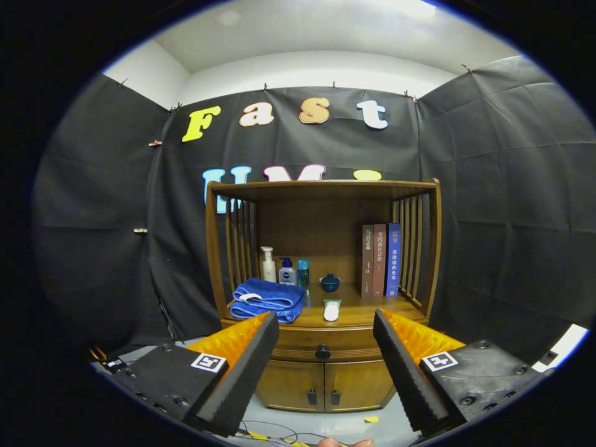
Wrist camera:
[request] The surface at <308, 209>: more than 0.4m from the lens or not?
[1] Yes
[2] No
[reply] 1
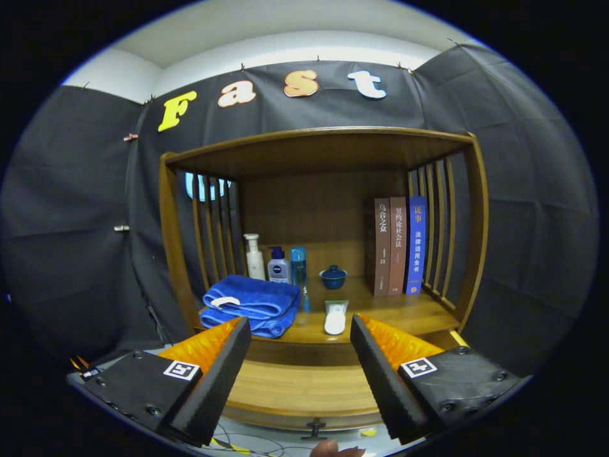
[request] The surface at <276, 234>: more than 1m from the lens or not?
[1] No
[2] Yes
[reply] 1
